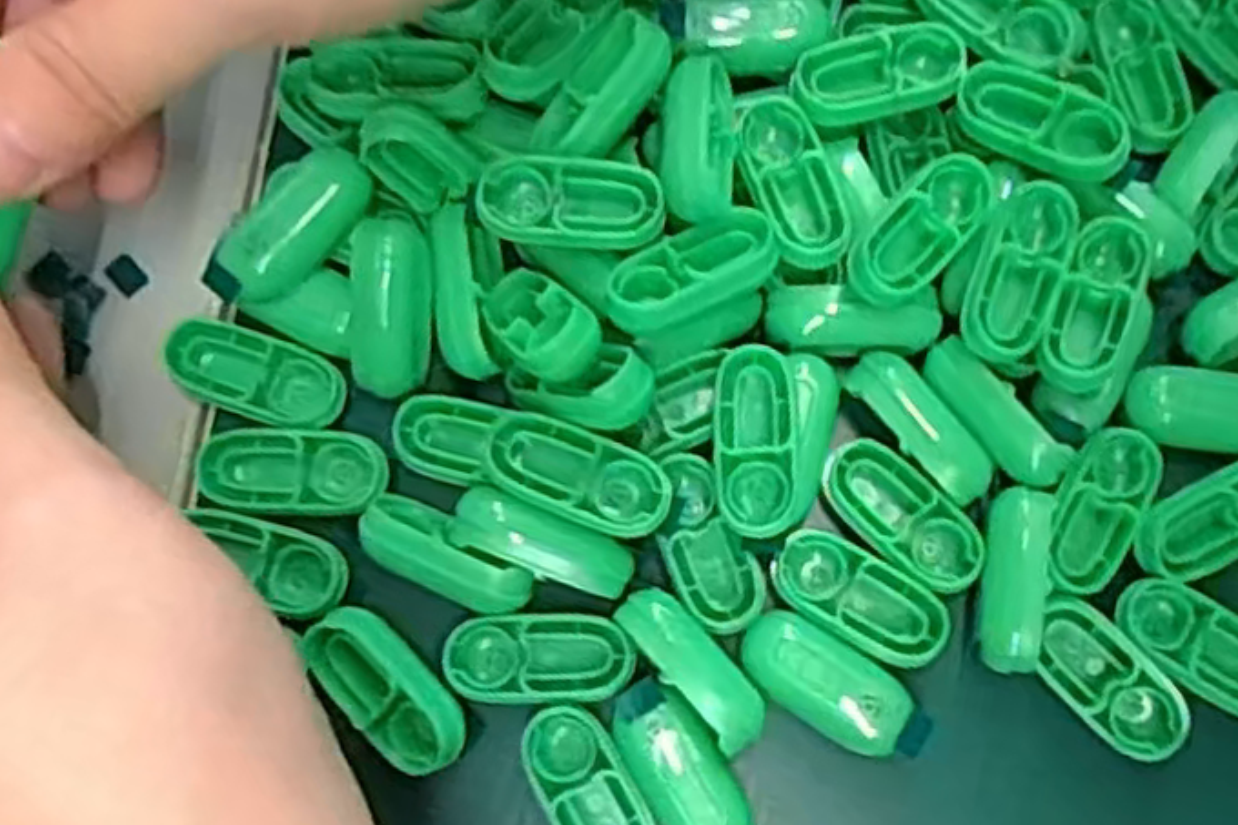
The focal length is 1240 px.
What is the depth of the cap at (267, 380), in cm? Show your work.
Edge pixels: (165, 346), (344, 409)
Actual size ≈ 3.6 cm
Size in pixels = √((344 - 165)² + (409 - 346)²) = 190 px
Distance = focal length · actual size / size in pixels = 1240 · 3.6 / 190 = 23.5 cm
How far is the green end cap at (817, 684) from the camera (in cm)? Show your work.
Edge pixels: (744, 633), (911, 742)
Actual size ≈ 3.6 cm
Size in pixels = √((911 - 744)² + (742 - 633)²) = 199 px
Distance = focal length · actual size / size in pixels = 1240 · 3.6 / 199 = 22.4 cm
